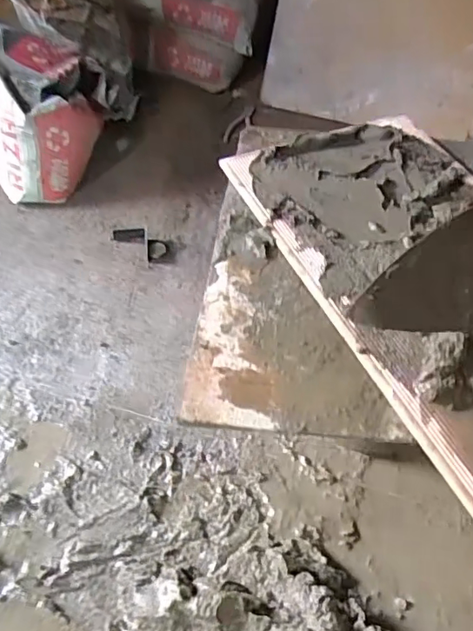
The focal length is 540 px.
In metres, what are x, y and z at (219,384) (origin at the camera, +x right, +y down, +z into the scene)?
(-0.017, 0.069, 0.536)

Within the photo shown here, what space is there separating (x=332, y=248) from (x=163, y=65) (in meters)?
1.09

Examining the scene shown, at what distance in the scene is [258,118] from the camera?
1608 mm

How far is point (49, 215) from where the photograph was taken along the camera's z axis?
122.4cm

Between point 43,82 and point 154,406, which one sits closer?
point 154,406

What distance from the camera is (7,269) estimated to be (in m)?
1.12

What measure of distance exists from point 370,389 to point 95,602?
474mm

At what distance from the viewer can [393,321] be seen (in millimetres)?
420

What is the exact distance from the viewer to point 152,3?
58.06 inches

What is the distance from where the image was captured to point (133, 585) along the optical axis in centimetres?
69.3

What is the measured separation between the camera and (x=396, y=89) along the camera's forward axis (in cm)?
145.4

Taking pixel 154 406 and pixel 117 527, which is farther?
pixel 154 406

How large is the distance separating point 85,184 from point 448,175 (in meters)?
0.82

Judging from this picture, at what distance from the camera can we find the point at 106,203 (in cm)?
124.2

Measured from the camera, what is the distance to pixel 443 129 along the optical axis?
142.2 centimetres

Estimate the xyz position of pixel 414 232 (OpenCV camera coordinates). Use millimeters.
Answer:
(212, -98, 658)

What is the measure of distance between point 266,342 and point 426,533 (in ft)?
1.44

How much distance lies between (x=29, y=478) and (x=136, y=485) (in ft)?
0.54

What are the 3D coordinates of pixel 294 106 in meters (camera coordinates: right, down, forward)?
(0.157, -0.565, 1.524)

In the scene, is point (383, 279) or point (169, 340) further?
point (169, 340)

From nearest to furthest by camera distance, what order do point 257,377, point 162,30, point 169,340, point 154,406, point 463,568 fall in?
point 257,377
point 463,568
point 154,406
point 169,340
point 162,30

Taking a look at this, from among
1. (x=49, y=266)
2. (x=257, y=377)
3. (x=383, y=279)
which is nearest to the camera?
(x=383, y=279)

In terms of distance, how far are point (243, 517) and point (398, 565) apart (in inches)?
9.06
